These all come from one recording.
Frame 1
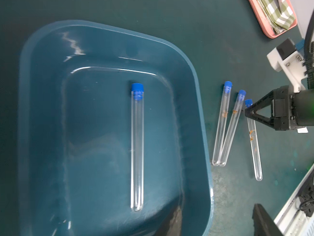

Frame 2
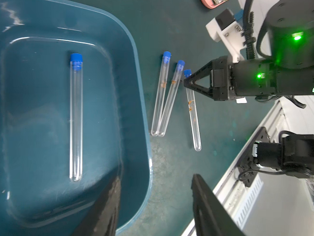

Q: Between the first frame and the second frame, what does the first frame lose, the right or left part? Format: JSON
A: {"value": "right"}
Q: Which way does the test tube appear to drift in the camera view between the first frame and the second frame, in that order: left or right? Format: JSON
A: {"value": "left"}
